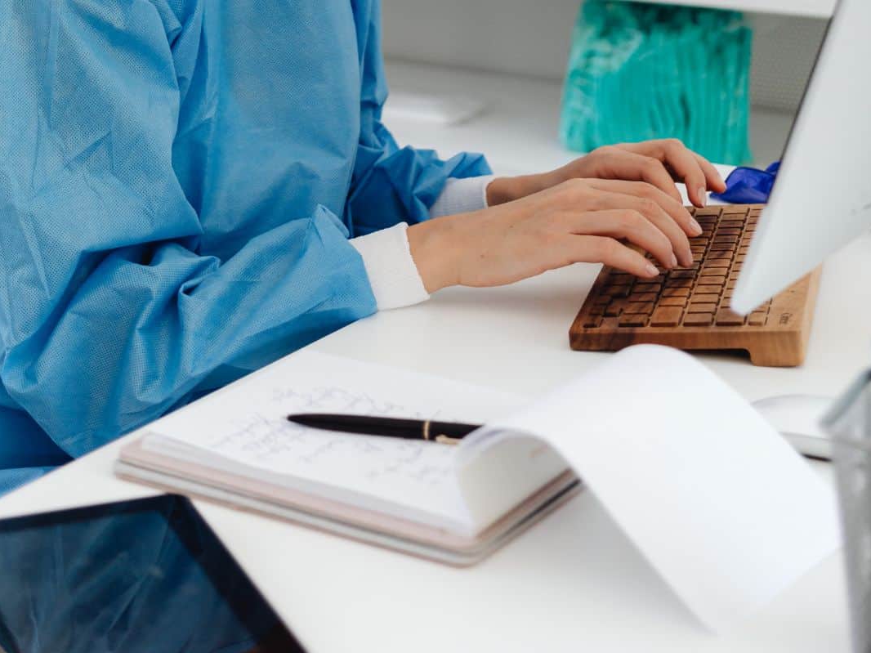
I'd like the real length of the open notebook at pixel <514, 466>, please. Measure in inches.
close to 11.0 inches
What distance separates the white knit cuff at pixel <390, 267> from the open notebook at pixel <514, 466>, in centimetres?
Looks like 26.6 centimetres.
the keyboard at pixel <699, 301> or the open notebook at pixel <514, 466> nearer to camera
That's the open notebook.
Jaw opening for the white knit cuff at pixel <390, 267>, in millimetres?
Maybe 59 millimetres.
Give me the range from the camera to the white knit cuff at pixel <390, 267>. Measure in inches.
About 38.0 inches.
